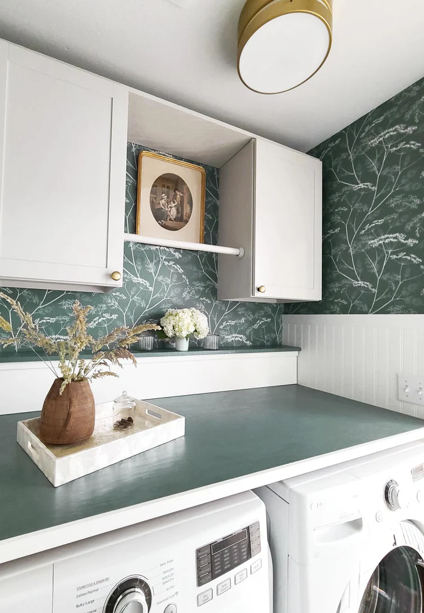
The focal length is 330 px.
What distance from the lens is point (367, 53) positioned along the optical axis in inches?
51.3

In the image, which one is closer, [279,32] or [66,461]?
[66,461]

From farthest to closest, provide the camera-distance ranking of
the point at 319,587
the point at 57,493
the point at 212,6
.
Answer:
the point at 212,6 → the point at 319,587 → the point at 57,493

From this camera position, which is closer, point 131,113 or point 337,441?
point 337,441

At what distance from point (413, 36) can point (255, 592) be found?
190 centimetres

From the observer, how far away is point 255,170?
1639 mm

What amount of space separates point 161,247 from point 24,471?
1231mm

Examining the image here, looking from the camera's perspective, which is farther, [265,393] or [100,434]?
[265,393]

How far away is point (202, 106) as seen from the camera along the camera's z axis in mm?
1611

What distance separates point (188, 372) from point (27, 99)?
4.23 feet

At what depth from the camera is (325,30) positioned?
1.04 metres

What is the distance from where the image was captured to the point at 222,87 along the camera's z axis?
1.48 metres

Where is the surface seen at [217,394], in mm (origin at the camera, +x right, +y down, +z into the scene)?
(25, 447, 1686)

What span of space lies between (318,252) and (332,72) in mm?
821

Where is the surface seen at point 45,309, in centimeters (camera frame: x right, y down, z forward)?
(-76, 1, 150)

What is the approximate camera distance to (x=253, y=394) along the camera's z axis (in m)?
1.73

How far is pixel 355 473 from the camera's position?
1.04 meters

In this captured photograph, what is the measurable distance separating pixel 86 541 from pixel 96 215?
1.04 metres

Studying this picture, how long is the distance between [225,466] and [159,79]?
61.3 inches

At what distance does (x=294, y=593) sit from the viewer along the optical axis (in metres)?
0.91

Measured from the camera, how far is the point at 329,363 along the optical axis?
1.81 m

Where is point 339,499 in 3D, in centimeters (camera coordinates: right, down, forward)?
(37, 55, 96)

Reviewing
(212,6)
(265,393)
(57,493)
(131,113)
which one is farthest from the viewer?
(265,393)
